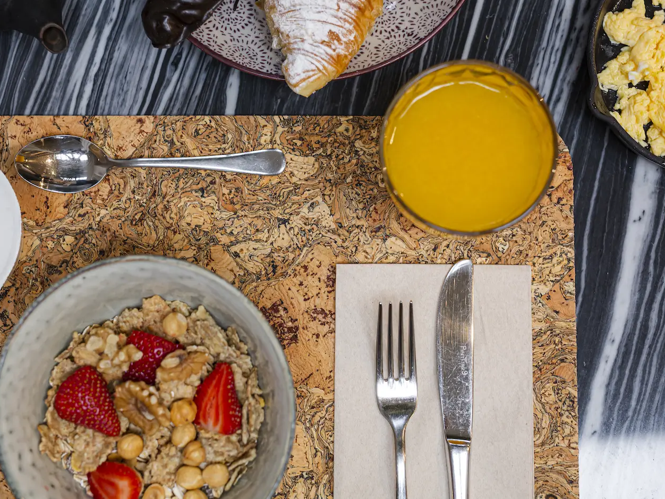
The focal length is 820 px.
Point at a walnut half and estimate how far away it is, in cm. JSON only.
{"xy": [142, 405], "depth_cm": 40.1}
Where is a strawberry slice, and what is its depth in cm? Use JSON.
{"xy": [219, 402], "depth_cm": 39.6}
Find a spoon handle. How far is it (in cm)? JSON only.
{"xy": [219, 162], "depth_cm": 43.1}
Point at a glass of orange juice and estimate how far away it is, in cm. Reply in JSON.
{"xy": [467, 149], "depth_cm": 38.7}
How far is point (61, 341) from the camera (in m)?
0.41
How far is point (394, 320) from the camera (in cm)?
42.6
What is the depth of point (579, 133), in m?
0.45
